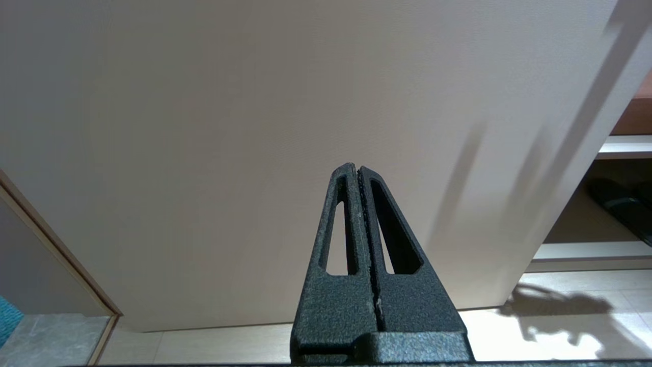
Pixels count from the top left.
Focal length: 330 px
**what's the gap in depth from the spot at pixel [241, 70] to the spot at pixel [400, 135]
No need to be exact. Say it as you would aloud.**
eight centimetres

**what's the gap in depth from the spot at pixel [279, 105] to the spot at pixel [180, 207]
No need to be exact. Say it as you would aloud.**
ten centimetres

**From the viewpoint of this shot, is the spot at pixel [229, 121] under 20 centimetres away? (yes/no)**
no

**What's the distance between the spot at pixel [128, 90] and the spot at pixel [180, 207]? No need to be exact. Say it as you would aloud.**
twenty centimetres

**Measure the spot at pixel [229, 121] to the spot at pixel [241, 70], straight line. No need to be exact. Say it as you would aloud.**
eight centimetres

**Camera-to-spot at pixel [128, 90] range? No need to be exact. Say it as you would aloud.**
forty-two centimetres

**Report the point-to-point distance between the spot at pixel [279, 105] and the spot at pixel [400, 135]. No need to be exact. Say it as you would aloud.**
eighteen centimetres

**How far is the spot at pixel [357, 148] from me, looking through this camera? No need to be exact. Say it as you would aloud.**
fifty centimetres

